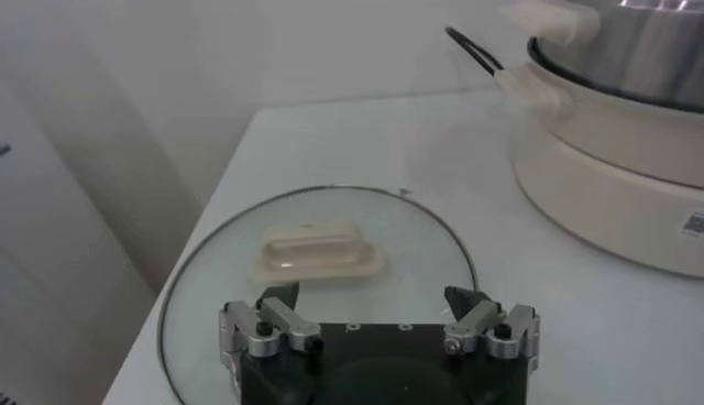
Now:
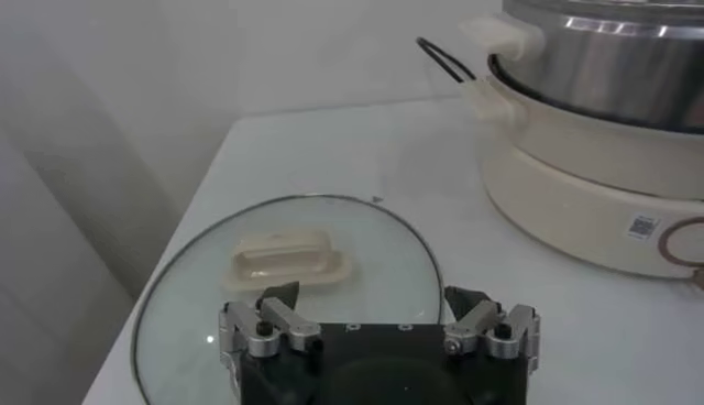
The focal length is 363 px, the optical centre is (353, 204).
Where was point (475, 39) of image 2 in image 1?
[521, 23]
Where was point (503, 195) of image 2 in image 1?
[539, 189]
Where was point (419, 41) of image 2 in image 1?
[449, 30]
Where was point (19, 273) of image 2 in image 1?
[47, 259]
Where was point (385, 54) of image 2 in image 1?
[412, 45]
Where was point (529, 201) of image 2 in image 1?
[569, 195]
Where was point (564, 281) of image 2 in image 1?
[607, 279]
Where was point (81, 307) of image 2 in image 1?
[105, 295]
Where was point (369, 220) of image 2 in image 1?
[397, 213]
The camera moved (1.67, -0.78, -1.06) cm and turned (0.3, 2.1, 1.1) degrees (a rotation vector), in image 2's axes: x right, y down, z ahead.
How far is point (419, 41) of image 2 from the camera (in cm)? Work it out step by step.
Same point in image 1: (449, 30)
Lens distortion: small
Without the rotation = (449, 30) rotated by (-0.3, -2.1, -1.1) degrees = (431, 32)
Disparity in x = 431 - 419 = 12 px
Pixels from centre = 431 - 353 = 78 px
Depth = (focal length * move right - pixels from centre * move ahead) / disparity = (363 * 1.67 - 78 * (-1.06)) / 12 = (606.21 - (-82.68)) / 12 = 688.89 / 12 = 57.4 cm
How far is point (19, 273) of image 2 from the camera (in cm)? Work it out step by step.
Same point in image 1: (47, 259)
Lens distortion: small
Without the rotation = (47, 259) rotated by (-0.3, -2.1, -1.1) degrees = (24, 269)
Disparity in x = 24 - 19 = 5 px, too small to triangulate
Estimated depth ≈ 52.2 cm
